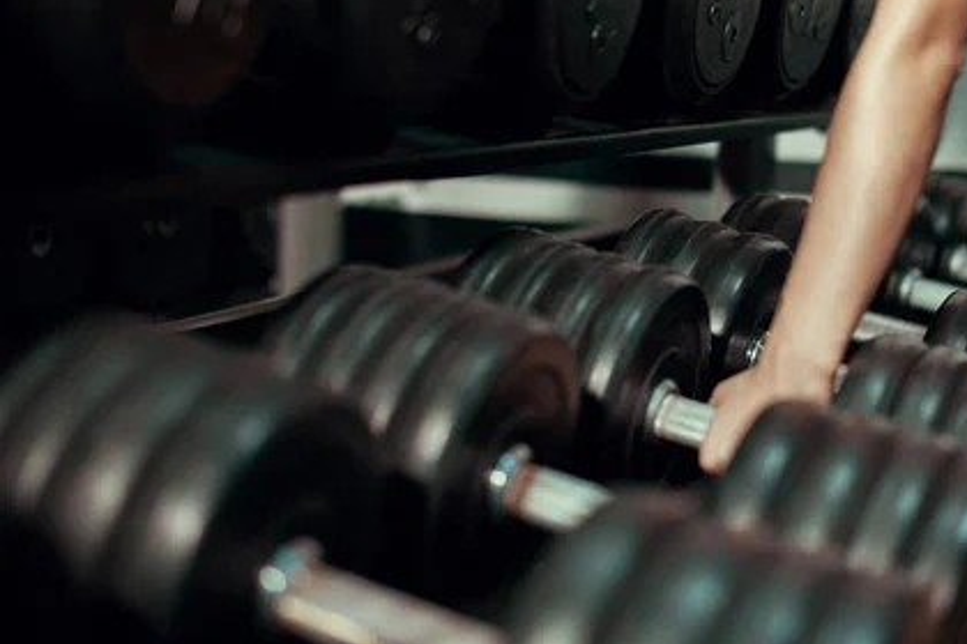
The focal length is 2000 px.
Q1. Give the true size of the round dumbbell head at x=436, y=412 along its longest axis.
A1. Roughly 180 millimetres

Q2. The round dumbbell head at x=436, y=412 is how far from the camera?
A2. Roughly 1025 millimetres

